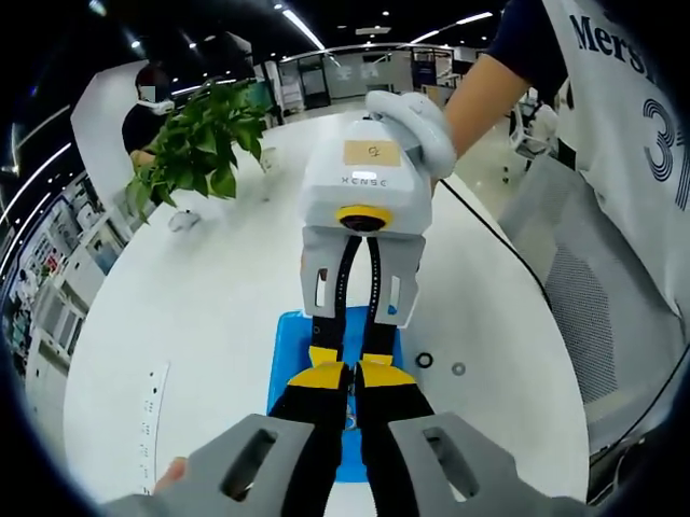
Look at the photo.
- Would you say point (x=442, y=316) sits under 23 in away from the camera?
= Yes
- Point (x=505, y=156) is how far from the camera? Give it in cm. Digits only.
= 242.2
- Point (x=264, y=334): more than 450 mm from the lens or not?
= No
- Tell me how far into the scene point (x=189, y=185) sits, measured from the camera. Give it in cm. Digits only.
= 34.7
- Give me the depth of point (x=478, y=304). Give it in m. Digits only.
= 0.258
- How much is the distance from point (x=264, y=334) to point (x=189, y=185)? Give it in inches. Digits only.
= 12.7
